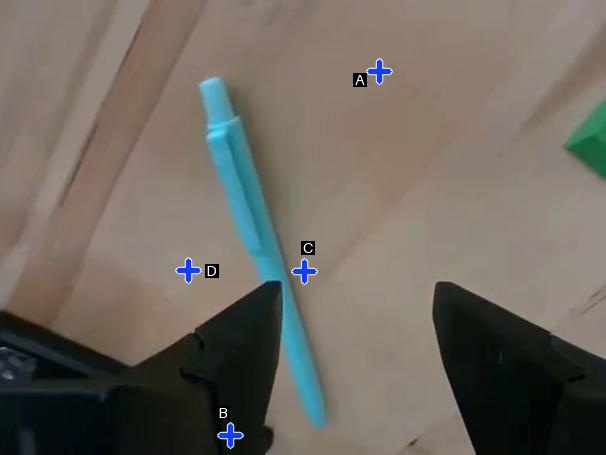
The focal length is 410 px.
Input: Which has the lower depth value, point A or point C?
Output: point A
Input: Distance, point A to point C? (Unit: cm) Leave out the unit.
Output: 7.1
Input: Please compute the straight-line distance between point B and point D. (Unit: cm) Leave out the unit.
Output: 8.6
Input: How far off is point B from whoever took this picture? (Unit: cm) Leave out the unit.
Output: 6.6
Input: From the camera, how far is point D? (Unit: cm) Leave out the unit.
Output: 14.5
